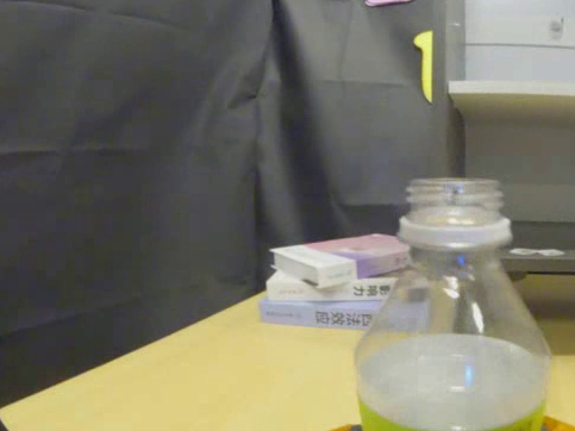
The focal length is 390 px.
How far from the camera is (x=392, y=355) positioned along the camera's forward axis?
0.101 m

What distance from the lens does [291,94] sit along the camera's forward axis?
1137 mm

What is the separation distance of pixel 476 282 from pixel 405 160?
3.055 ft

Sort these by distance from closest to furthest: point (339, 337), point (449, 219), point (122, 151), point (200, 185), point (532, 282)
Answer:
point (449, 219), point (339, 337), point (532, 282), point (122, 151), point (200, 185)

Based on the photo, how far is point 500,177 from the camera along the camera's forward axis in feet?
1.816

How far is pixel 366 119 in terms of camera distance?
103.2 cm

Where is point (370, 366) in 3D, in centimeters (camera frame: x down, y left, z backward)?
(5.2, -2.2, -10.5)

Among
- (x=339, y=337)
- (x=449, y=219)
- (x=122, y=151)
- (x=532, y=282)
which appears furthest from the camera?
(x=122, y=151)

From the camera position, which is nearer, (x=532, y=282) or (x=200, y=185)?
(x=532, y=282)

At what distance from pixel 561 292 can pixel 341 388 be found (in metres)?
0.441

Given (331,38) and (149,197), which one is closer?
(149,197)

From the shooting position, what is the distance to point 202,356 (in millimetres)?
456

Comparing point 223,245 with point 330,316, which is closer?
point 330,316

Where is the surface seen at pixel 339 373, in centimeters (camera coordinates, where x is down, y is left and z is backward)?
(19.8, -4.7, -39.0)

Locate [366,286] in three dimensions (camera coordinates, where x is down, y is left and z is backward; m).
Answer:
(0.118, -0.112, -0.540)

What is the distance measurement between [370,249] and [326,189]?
0.500 m

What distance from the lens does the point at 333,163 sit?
107.5cm

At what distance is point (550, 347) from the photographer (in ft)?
1.149

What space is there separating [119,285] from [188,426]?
24.57 inches

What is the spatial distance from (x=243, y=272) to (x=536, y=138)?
2.840ft

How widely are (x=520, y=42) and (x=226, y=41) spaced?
869 mm

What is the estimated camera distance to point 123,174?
85.9 cm

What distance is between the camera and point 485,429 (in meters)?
0.077
